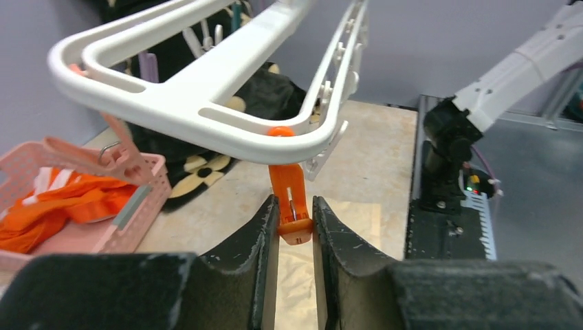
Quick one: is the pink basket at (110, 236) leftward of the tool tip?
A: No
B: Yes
B
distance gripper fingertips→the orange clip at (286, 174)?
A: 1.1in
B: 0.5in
A
